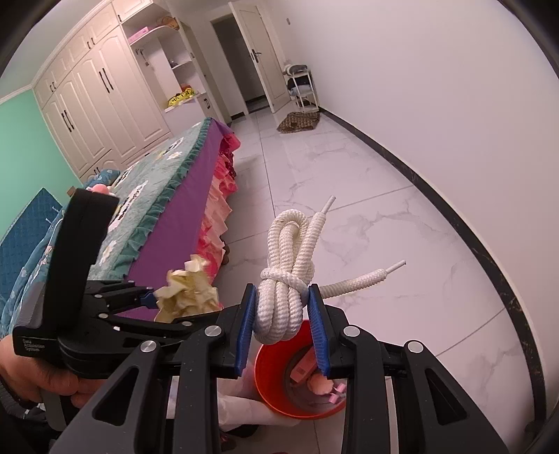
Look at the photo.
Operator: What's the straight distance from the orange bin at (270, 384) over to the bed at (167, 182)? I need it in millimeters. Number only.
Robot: 659
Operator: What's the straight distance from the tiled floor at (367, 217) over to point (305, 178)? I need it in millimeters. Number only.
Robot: 518
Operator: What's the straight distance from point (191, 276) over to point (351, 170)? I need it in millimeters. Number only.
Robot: 1260
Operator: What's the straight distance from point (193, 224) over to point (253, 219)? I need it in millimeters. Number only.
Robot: 538
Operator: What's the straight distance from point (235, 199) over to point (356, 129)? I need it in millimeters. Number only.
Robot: 1099
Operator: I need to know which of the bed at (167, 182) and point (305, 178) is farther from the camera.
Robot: point (305, 178)
